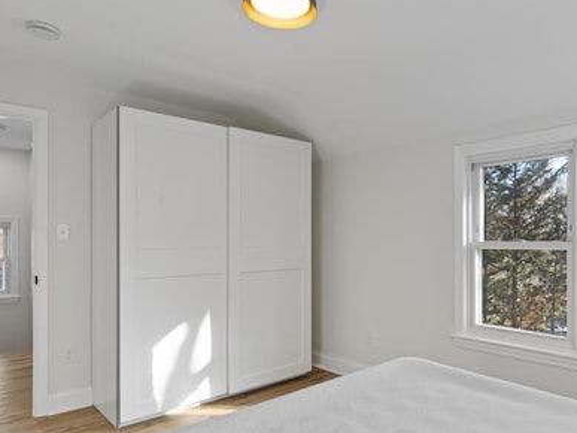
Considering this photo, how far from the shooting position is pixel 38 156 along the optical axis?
10.9ft

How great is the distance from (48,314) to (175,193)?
3.97 ft

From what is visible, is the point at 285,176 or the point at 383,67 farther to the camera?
the point at 285,176

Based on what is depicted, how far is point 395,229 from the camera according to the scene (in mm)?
3452

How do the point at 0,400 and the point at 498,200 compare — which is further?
the point at 0,400

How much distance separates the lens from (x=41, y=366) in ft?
10.7

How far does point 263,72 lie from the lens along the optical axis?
10.1 feet

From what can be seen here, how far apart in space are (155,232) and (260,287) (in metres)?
0.93

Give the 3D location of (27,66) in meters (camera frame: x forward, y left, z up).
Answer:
(3.31, 1.70, 0.99)

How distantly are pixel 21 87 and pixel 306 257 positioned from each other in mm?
2359

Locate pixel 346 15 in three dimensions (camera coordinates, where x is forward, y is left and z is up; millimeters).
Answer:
(2244, -306, 1001)

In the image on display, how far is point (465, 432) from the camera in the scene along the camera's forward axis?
4.25ft

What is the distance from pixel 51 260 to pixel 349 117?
238 cm

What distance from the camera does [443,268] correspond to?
3082 mm

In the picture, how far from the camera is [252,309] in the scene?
3587 mm

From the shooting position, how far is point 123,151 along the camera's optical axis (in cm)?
309

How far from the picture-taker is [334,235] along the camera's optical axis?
159 inches

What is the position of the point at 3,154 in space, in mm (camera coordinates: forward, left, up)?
(5915, 3336, 714)

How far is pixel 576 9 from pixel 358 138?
191cm

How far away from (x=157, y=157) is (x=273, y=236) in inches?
42.4

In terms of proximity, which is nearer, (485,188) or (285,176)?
(485,188)
